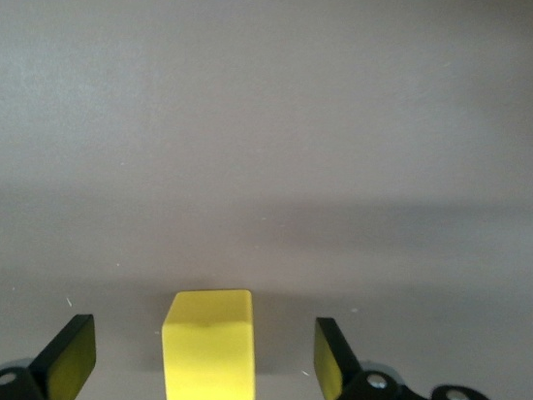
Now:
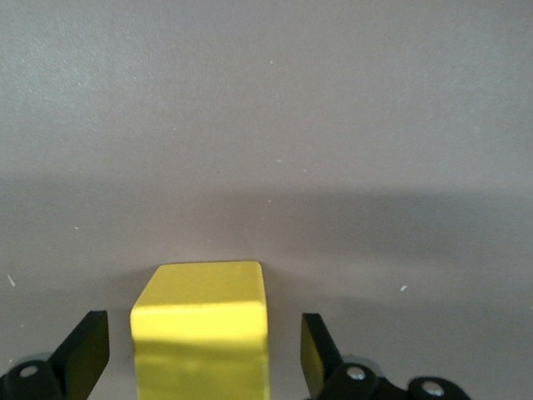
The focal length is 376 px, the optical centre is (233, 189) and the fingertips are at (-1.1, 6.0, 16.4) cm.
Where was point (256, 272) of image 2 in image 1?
[246, 298]
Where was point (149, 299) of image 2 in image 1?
[173, 318]
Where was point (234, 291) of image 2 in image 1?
[229, 313]
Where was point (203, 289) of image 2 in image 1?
[209, 311]
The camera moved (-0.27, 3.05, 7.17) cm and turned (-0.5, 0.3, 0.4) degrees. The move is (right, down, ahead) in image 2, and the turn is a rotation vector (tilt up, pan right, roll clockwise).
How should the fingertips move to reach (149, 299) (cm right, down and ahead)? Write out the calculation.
Same point in image 1: (173, 318)
Lens distortion: small
With the camera's turn undone = (173, 318) rotated by (0.5, -0.3, -0.4) degrees = (172, 315)
Disparity in x = 172 - 149 = 23 px
Pixels from centre = 172 - 233 = -61 px
Depth = (focal length * move right - pixels from centre * move ahead) / disparity = (376 * (-0.27) - (-61) * 7.17) / 23 = (-101.52 - (-437.37)) / 23 = 335.85 / 23 = 14.6 cm
Right of the camera = (x - centre x) * depth / focal length = (149 - 233) * 14.6 / 376 = -3.3 cm
Down from the camera = (y - centre y) * depth / focal length = (299 - 189) * 14.6 / 376 = 4.3 cm
Offset = (right, down, depth) - fingertips = (-3.3, 4.3, 14.6) - (-1.1, 6.0, 16.4) = (-2.2, -1.7, -1.8) cm
Would closing now pinch that exact spot? no
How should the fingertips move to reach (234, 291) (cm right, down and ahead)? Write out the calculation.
Same point in image 1: (229, 313)
Lens distortion: small, but the shift is too small to rely on once the turn is undone
Depth ≈ 14.9 cm
Right of the camera = (x - centre x) * depth / focal length = (234 - 233) * 14.9 / 376 = 0.0 cm
Down from the camera = (y - centre y) * depth / focal length = (291 - 189) * 14.9 / 376 = 4.0 cm
Offset = (right, down, depth) - fingertips = (0.0, 4.0, 14.9) - (-1.1, 6.0, 16.4) = (1.1, -2.0, -1.5) cm
Would closing now pinch that exact spot? no
